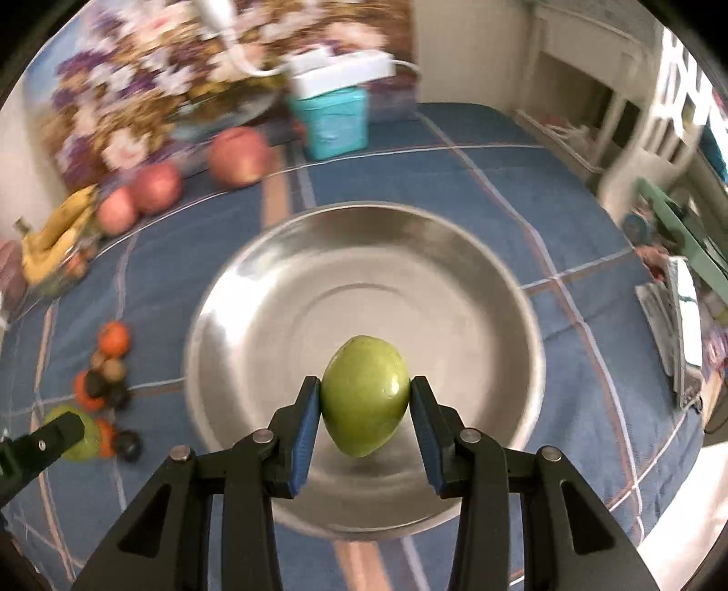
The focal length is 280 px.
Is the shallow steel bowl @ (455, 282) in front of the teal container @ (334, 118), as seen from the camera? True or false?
true

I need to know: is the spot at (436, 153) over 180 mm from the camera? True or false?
true

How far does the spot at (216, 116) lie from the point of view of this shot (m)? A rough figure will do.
Roughly 0.27 m.

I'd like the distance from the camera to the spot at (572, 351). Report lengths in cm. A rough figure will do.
18 cm or so.

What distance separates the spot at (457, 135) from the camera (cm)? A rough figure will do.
32 cm, roughly.

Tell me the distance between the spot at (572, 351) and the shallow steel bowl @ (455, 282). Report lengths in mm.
About 120 mm apart.

